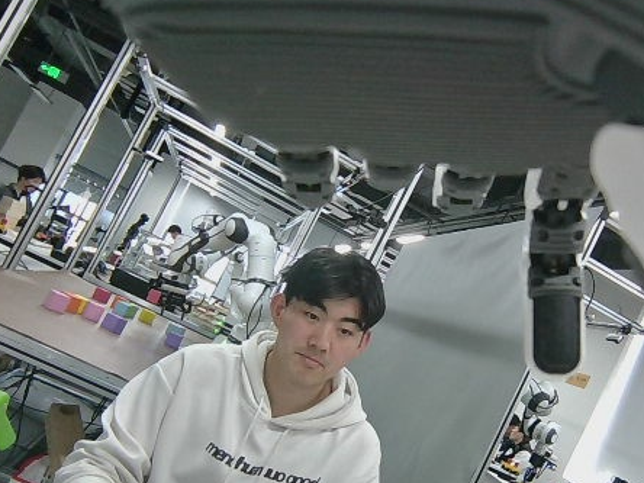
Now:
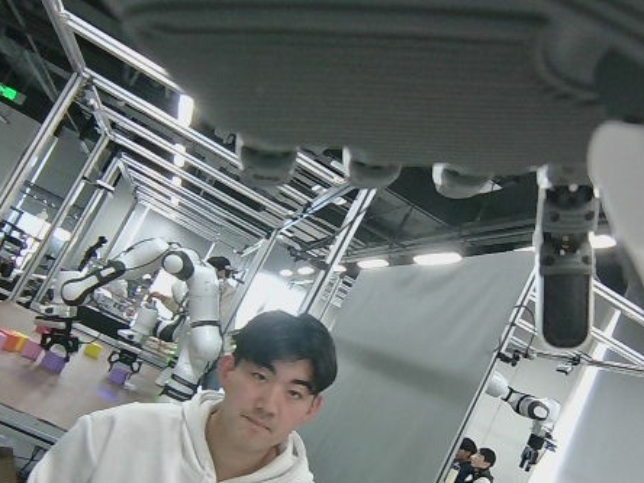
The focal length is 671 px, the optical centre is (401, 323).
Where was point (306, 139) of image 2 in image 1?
on the gripper
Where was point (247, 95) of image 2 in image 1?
on the gripper
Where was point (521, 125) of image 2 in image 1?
on the gripper
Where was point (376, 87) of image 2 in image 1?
on the gripper
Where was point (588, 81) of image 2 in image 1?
on the gripper
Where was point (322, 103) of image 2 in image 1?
on the gripper
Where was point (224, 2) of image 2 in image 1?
on the gripper
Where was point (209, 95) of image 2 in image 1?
on the gripper
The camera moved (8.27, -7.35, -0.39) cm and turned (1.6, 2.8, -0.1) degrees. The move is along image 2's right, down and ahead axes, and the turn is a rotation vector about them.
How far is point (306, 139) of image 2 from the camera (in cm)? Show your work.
Match in image 1: it moves with the camera, so can't triangulate
Estimated depth ≈ 10.4 cm
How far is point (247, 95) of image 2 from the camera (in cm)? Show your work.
Match in image 1: it moves with the camera, so can't triangulate
Estimated depth ≈ 9.5 cm
